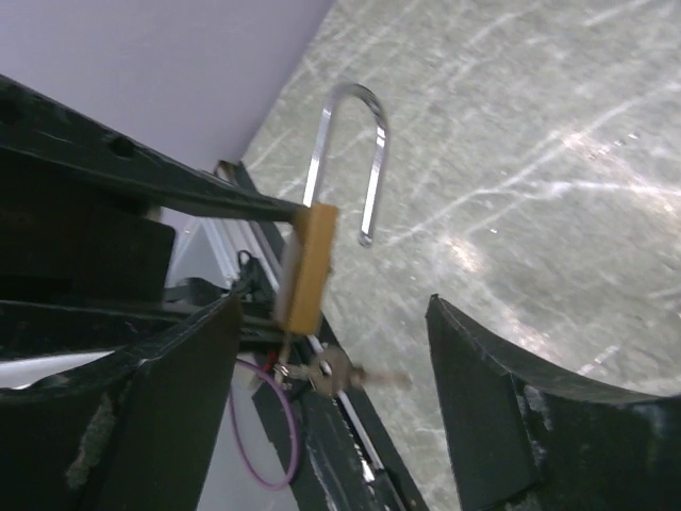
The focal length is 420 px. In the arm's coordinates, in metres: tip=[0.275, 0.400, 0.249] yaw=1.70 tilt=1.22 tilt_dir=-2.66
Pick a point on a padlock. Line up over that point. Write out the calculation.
Padlock: at (305, 260)
Where the gripper would land: (332, 305)
Error right in the picture ~ 0.001 m
Error up in the picture ~ 0.014 m
Picture right, in the arm's axes = (cos(yaw), sin(yaw)) = (cos(1.70), sin(1.70)) = (-0.129, 0.992)
Picture up, in the arm's axes = (-sin(yaw), cos(yaw)) = (-0.992, -0.129)
Move = error right * picture right + error up * picture up = 0.001 * (-0.129, 0.992) + 0.014 * (-0.992, -0.129) = (-0.014, -0.001) m
Target = tip + move = (0.275, 0.400) + (-0.014, -0.001) = (0.261, 0.399) m
Length of the move = sqrt((-0.014)**2 + (-0.001)**2) = 0.014 m
Already lined up (within 0.02 m)? 0.014 < 0.02, so yes
